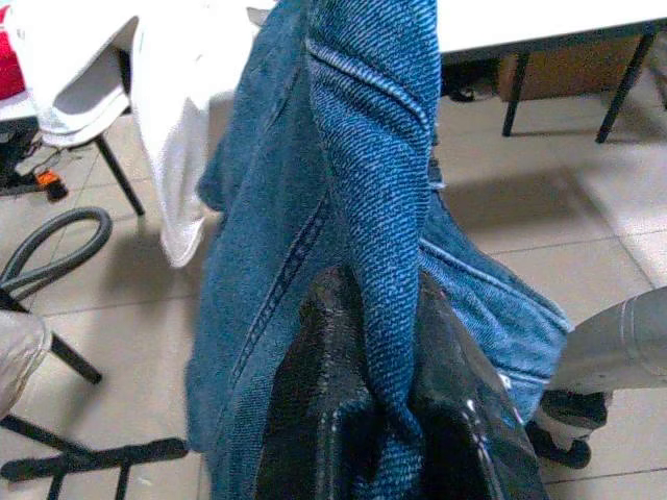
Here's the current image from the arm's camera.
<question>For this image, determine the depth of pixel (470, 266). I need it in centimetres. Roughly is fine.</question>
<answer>13cm</answer>
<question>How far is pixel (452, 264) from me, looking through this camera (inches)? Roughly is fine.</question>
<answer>5in</answer>
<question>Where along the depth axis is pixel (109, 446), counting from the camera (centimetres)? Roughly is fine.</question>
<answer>93cm</answer>
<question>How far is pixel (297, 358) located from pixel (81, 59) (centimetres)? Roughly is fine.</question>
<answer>44cm</answer>
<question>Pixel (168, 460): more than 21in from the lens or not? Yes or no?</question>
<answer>yes</answer>
